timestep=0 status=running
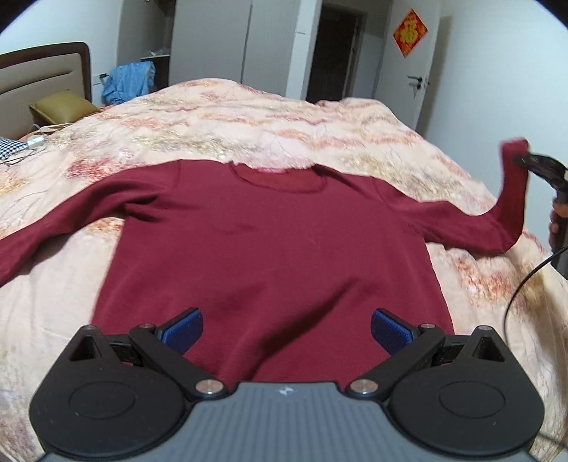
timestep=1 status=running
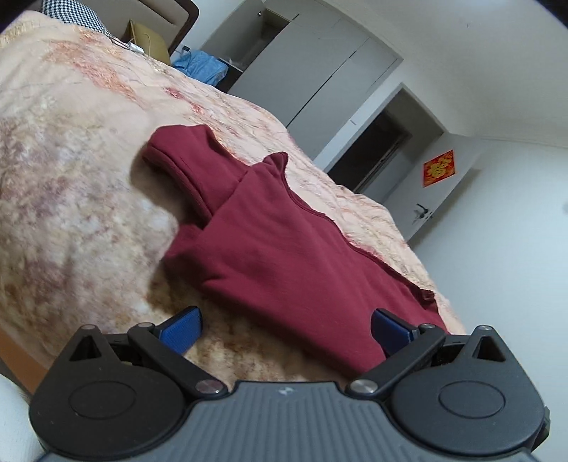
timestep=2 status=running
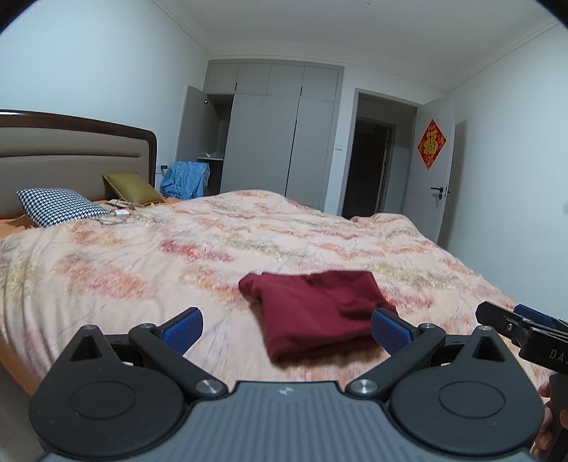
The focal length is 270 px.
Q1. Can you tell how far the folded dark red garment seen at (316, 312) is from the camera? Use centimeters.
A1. ~42.6 cm

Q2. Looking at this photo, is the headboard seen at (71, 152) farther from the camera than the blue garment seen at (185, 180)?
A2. nope

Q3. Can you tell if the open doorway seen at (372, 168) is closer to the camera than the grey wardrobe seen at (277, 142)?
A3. nope

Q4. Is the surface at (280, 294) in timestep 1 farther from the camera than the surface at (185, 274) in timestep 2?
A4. nope

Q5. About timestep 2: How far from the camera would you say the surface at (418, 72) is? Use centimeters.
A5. ~248.1 cm

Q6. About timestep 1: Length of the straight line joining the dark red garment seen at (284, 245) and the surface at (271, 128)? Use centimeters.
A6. ~145.9 cm

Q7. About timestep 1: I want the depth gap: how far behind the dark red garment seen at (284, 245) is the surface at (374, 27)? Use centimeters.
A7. ~201.7 cm

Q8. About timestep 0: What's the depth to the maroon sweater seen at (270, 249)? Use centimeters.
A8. ~27.7 cm

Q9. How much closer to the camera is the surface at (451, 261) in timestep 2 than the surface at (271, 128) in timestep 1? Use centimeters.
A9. 50.9 cm

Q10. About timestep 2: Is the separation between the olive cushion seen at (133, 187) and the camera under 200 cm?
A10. yep

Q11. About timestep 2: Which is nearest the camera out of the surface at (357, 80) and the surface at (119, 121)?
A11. the surface at (119, 121)

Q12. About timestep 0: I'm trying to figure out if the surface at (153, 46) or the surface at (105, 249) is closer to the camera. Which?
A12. the surface at (105, 249)

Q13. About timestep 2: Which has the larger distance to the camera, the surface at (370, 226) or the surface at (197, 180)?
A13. the surface at (197, 180)

